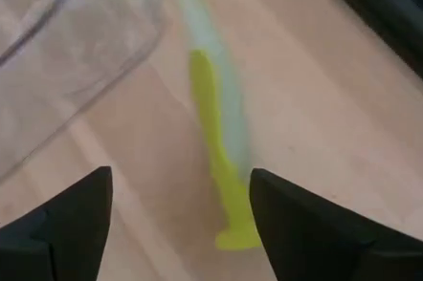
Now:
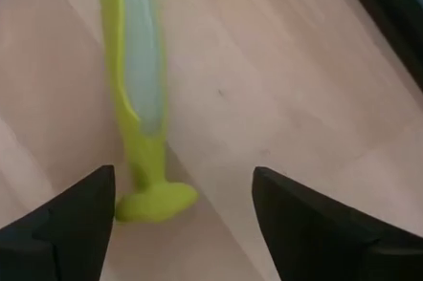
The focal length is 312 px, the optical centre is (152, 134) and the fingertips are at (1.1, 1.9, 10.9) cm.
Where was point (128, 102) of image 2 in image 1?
[225, 154]
